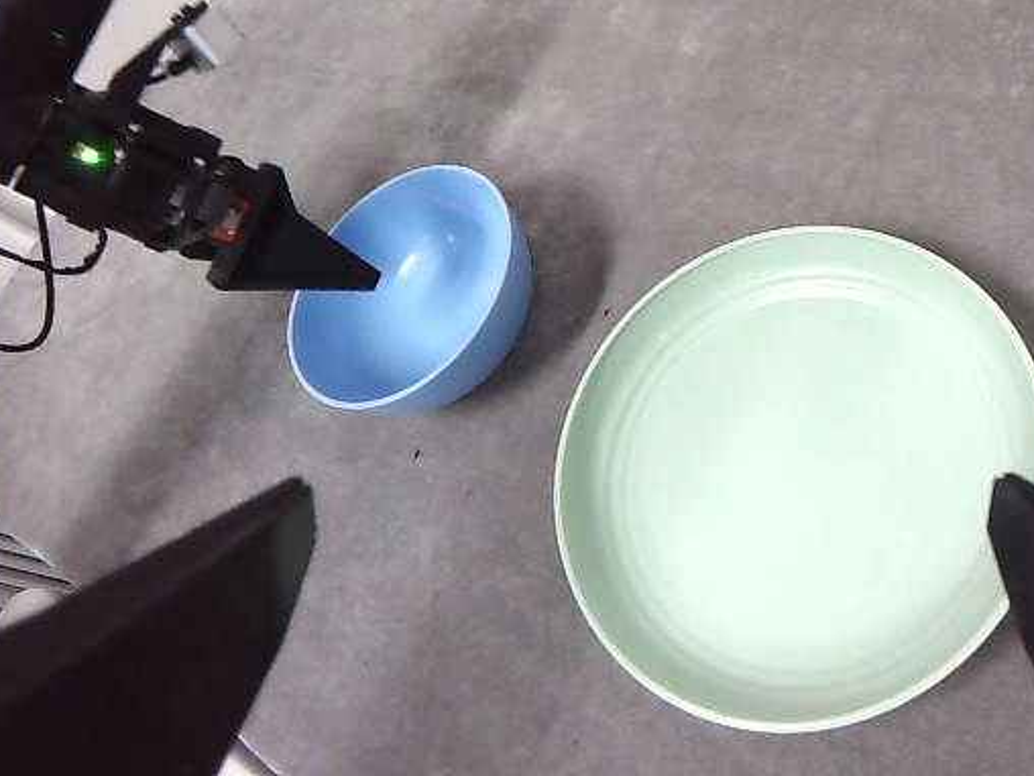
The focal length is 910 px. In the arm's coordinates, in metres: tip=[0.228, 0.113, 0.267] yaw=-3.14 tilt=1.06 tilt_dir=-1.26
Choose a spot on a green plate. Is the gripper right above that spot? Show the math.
Green plate: at (790, 430)
Where the gripper would land: (998, 758)
Gap right in the image ≈ -0.055 m
Gap up in the image ≈ 0.122 m
Image right, in the arm's axes = (cos(yaw), sin(yaw)) = (cos(-3.14), sin(-3.14)) = (-1.000, -0.002)
Image up, in the arm's axes = (-sin(yaw), cos(yaw)) = (0.002, -1.000)
Move = gap right · image right + gap up · image up = -0.055 · (-1.000, -0.002) + 0.122 · (0.002, -1.000) = (0.055, -0.122) m
Goal = tip + move = (0.228, 0.113) + (0.055, -0.122) = (0.283, -0.009) m
Distance to move = √(0.055² + (-0.122)²) = 0.134 m
Lined up (within 0.02 m)? 0.134 ≥ 0.02, so no
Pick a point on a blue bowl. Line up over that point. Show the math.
Blue bowl: at (416, 343)
Where the gripper would land: (998, 758)
Gap right in the image ≈ -0.253 m
Gap up in the image ≈ 0.209 m
Image right, in the arm's axes = (cos(yaw), sin(yaw)) = (cos(-3.14), sin(-3.14)) = (-1.000, -0.002)
Image up, in the arm's axes = (-sin(yaw), cos(yaw)) = (0.002, -1.000)
Move = gap right · image right + gap up · image up = -0.253 · (-1.000, -0.002) + 0.209 · (0.002, -1.000) = (0.253, -0.208) m
Goal = tip + move = (0.228, 0.113) + (0.253, -0.208) = (0.481, -0.095) m
Distance to move = √(0.253² + (-0.208)²) = 0.328 m
Already lined up (within 0.02 m)? 0.328 ≥ 0.02, so no
